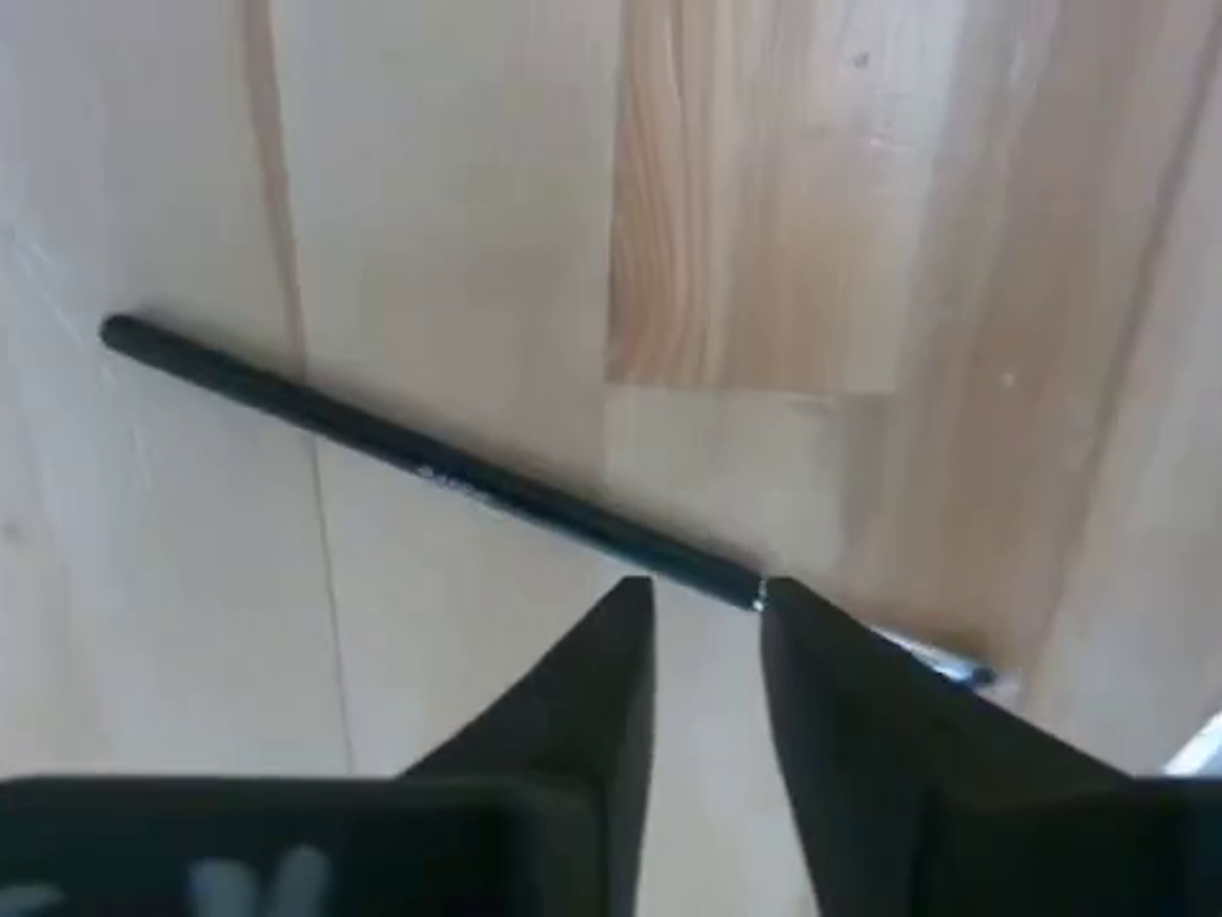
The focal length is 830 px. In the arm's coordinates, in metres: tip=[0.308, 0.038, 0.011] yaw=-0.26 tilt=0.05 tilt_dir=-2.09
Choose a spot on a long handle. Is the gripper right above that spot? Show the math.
Long handle: at (220, 378)
Going straight down, the gripper lands at: (697, 512)
Error right in the image ≈ -0.070 m
Error up in the image ≈ 0.023 m
Image right, in the arm's axes = (cos(yaw), sin(yaw)) = (cos(-0.26), sin(-0.26)) = (0.966, -0.257)
Image up, in the arm's axes = (-sin(yaw), cos(yaw)) = (0.257, 0.966)
Move = error right × image right + error up × image up = -0.070 × (0.966, -0.257) + 0.023 × (0.257, 0.966) = (-0.062, 0.040) m
New position = tip + move = (0.308, 0.038) + (-0.062, 0.040) = (0.246, 0.078) m
Length of the move = √((-0.062)² + 0.040²) = 0.074 m
Lined up (within 0.02 m)? 0.074 ≥ 0.02, so no
